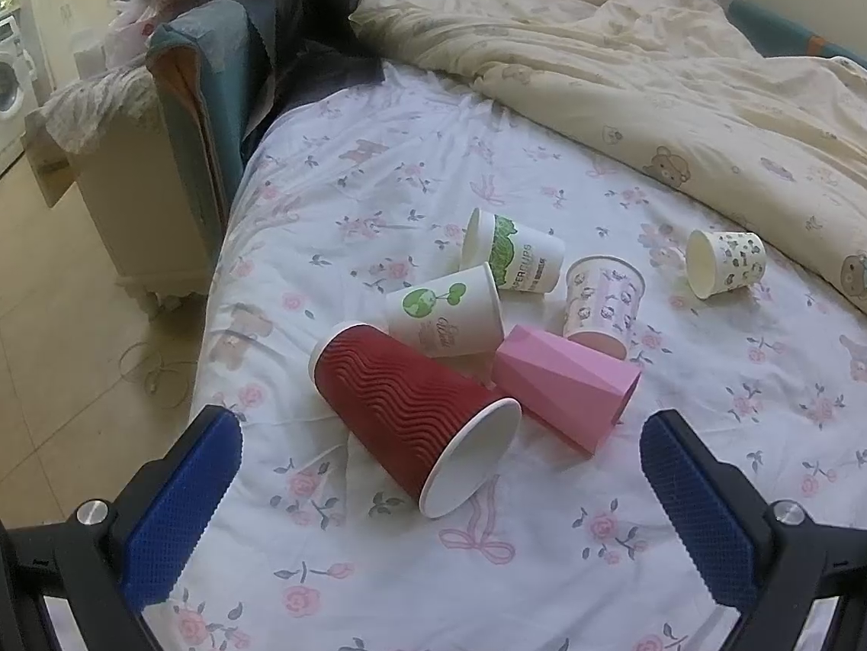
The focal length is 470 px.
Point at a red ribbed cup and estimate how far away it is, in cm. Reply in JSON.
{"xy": [411, 417], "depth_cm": 24.7}
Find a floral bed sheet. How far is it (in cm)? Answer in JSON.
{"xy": [438, 627], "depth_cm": 20.8}
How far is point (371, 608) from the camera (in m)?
0.21
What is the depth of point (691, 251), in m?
0.44
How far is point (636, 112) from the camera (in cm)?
58.4
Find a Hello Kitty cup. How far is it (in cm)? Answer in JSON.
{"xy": [602, 299], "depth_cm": 34.6}
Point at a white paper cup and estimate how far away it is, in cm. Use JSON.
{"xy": [445, 314], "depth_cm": 33.0}
